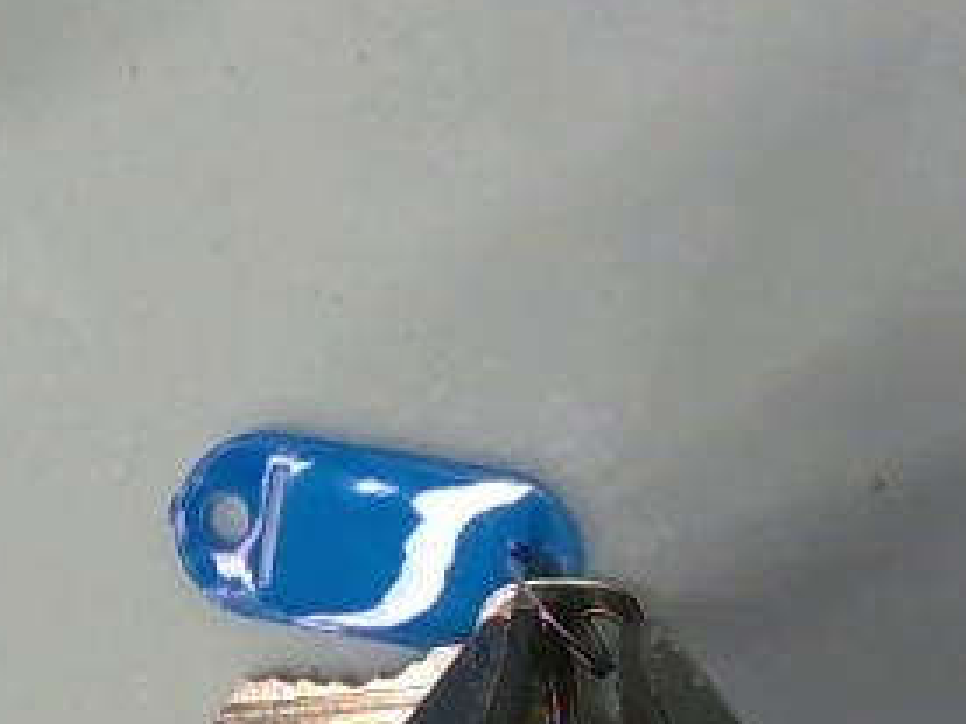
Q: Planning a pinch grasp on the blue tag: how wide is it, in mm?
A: About 22 mm.
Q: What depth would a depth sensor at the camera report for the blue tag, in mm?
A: About 162 mm.
